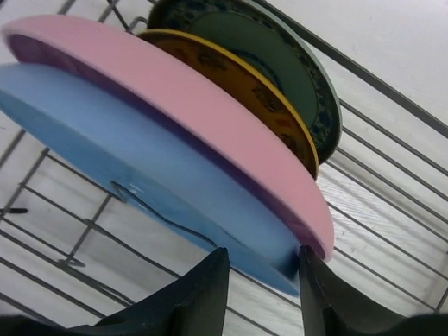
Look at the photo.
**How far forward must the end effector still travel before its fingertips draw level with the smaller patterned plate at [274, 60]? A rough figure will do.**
about 5in

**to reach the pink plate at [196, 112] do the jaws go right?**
no

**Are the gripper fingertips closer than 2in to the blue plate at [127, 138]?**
no

